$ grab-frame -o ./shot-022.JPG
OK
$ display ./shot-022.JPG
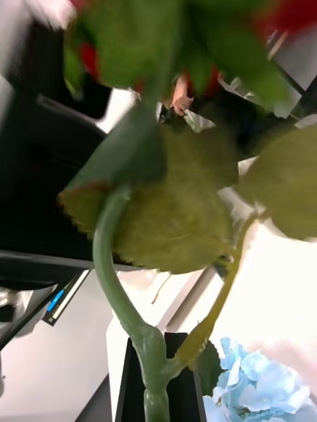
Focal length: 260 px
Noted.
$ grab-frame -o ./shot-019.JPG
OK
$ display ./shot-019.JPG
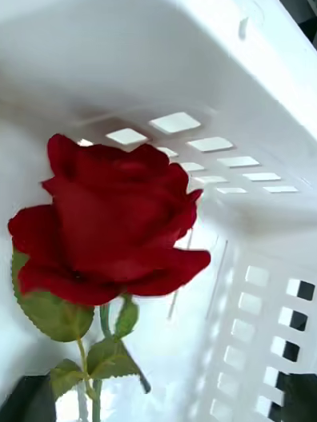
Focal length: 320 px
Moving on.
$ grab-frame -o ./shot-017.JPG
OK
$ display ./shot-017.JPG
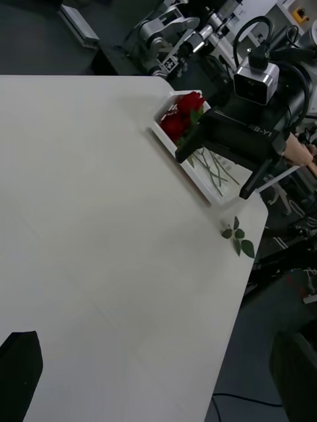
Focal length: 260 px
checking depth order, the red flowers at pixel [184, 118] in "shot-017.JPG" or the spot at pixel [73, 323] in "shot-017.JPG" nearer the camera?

The spot at pixel [73, 323] in "shot-017.JPG".

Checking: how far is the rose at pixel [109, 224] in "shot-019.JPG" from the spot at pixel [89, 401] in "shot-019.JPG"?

0.15 meters.

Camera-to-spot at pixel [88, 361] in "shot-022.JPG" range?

2.45 meters.

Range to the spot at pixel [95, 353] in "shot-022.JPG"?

2.47 meters.

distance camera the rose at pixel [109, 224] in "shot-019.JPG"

0.14 meters.

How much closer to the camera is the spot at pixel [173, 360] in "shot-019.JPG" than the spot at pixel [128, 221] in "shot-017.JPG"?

0.28 meters.

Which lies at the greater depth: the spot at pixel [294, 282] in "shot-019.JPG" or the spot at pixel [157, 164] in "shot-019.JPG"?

The spot at pixel [294, 282] in "shot-019.JPG".

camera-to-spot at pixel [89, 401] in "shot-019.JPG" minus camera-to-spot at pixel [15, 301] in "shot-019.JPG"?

0.03 meters.

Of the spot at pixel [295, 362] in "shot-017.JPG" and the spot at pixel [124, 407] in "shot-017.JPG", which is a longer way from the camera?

The spot at pixel [124, 407] in "shot-017.JPG".

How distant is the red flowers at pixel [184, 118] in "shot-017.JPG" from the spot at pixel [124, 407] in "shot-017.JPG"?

0.72 meters.

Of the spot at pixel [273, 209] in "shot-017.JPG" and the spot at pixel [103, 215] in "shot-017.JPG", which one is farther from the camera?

The spot at pixel [273, 209] in "shot-017.JPG".

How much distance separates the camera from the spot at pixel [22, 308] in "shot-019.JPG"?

0.17 meters.

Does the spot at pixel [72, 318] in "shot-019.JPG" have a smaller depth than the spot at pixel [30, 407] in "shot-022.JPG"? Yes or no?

Yes.

